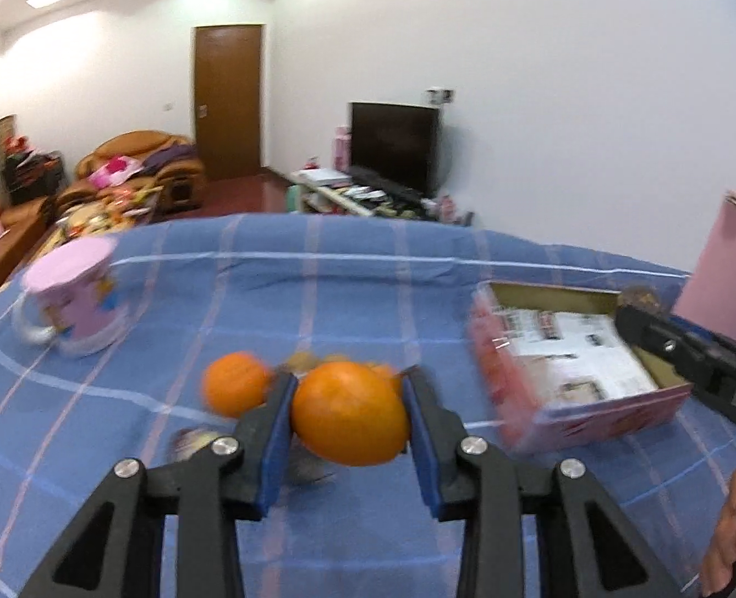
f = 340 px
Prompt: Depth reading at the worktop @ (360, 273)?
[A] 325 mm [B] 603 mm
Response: [A] 325 mm

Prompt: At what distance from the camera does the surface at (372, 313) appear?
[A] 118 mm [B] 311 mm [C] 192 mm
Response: [B] 311 mm

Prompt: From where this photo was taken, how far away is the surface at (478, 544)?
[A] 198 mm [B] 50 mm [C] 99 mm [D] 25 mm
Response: [B] 50 mm

